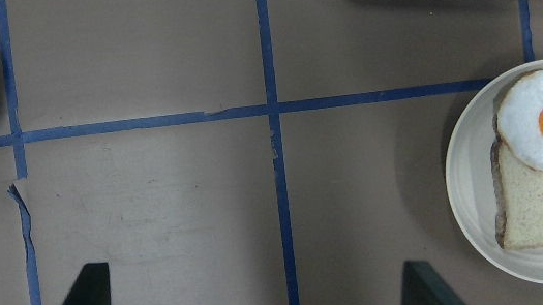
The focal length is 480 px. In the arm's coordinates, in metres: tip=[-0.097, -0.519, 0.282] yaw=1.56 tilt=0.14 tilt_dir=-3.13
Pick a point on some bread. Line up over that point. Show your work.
Bread: pixel (518, 183)
Where the gripper would land: (232, 173)
Gap right in the image ≈ 0.252 m
Gap up in the image ≈ -0.011 m
Image right, in the arm's axes = (cos(yaw), sin(yaw)) = (cos(1.56), sin(1.56)) = (0.011, 1.000)
Image up, in the arm's axes = (-sin(yaw), cos(yaw)) = (-1.000, 0.011)
Move = gap right × image right + gap up × image up = 0.252 × (0.011, 1.000) + (-0.011) × (-1.000, 0.011) = (0.014, 0.252) m
Goal = tip + move = (-0.097, -0.519) + (0.014, 0.252) = (-0.083, -0.267) m
Length of the move = √(0.014² + 0.252²) = 0.252 m
Lined up before the move (within 0.02 m)? 0.252 ≥ 0.02, so no
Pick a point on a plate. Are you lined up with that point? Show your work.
Plate: pixel (471, 188)
Where the gripper would land: (232, 173)
Gap right in the image ≈ 0.217 m
Gap up in the image ≈ -0.017 m
Image right, in the arm's axes = (cos(yaw), sin(yaw)) = (cos(1.56), sin(1.56)) = (0.011, 1.000)
Image up, in the arm's axes = (-sin(yaw), cos(yaw)) = (-1.000, 0.011)
Move = gap right × image right + gap up × image up = 0.217 × (0.011, 1.000) + (-0.017) × (-1.000, 0.011) = (0.019, 0.217) m
Goal = tip + move = (-0.097, -0.519) + (0.019, 0.217) = (-0.078, -0.302) m
Length of the move = √(0.019² + 0.217²) = 0.218 m
Lined up (within 0.02 m)? 0.218 ≥ 0.02, so no
